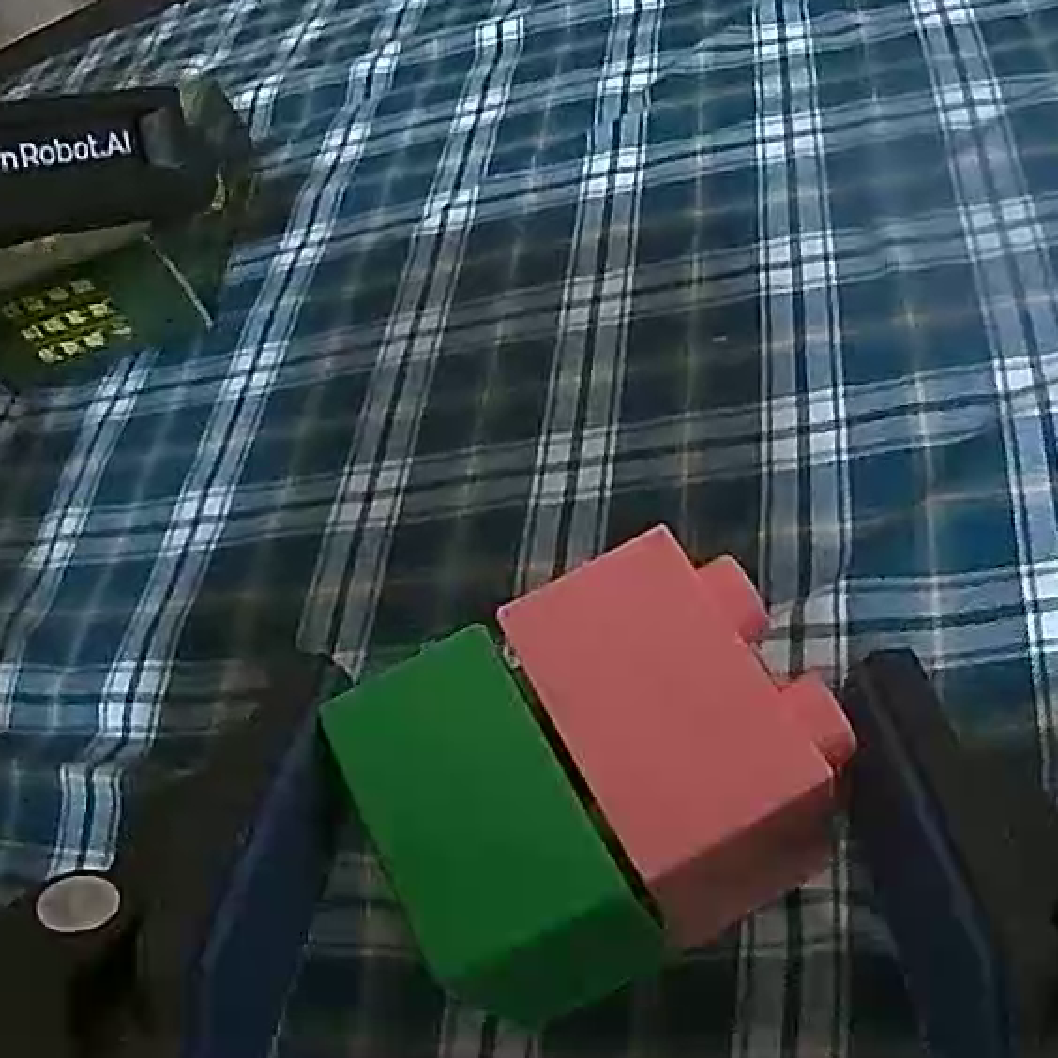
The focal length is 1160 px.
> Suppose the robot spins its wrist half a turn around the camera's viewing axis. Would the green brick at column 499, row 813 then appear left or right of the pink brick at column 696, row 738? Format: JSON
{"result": "right"}
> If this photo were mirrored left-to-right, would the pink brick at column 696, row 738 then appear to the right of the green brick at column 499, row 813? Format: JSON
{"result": "no"}
